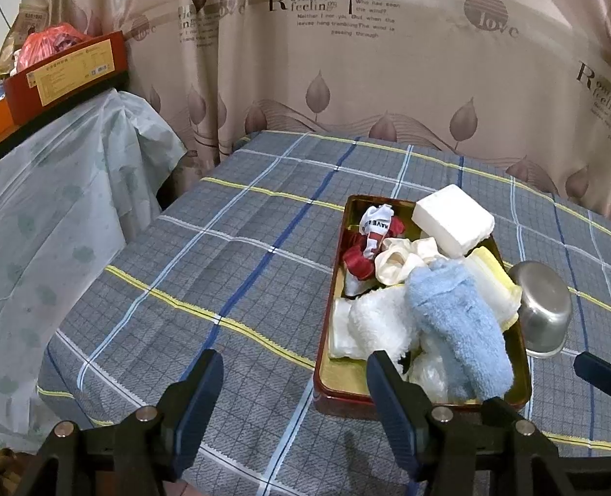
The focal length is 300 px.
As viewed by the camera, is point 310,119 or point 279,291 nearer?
point 279,291

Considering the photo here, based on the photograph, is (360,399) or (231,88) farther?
(231,88)

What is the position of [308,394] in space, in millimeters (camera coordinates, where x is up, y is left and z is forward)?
(-118, -3, 221)

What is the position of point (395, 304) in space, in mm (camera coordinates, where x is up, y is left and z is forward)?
(-44, -72, 227)

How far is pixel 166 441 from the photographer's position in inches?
2.36

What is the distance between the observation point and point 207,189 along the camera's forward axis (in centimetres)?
45.3

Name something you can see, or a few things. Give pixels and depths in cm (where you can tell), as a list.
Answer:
- red-and-white garment (372, 238): 26.0 cm
- white block (453, 219): 28.2 cm
- white fleecy cloth (377, 323): 21.9 cm
- plastic sheet (31, 211)
- red box (65, 72)
- fluffy light-blue towel (460, 327): 17.2 cm

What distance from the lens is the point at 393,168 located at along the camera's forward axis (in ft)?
1.600

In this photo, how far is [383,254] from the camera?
0.245 metres

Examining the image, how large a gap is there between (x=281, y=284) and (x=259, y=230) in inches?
3.67

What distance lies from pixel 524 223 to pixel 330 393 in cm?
42.9

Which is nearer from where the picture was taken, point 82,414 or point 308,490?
point 308,490

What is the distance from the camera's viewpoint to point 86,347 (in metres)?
0.242

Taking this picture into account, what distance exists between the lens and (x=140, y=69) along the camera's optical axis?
0.629 m

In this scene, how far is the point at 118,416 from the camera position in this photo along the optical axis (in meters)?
0.194

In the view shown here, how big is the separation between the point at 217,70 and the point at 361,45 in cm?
28.6

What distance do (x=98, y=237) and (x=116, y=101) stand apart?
37.2cm

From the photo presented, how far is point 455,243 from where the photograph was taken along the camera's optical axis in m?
0.268
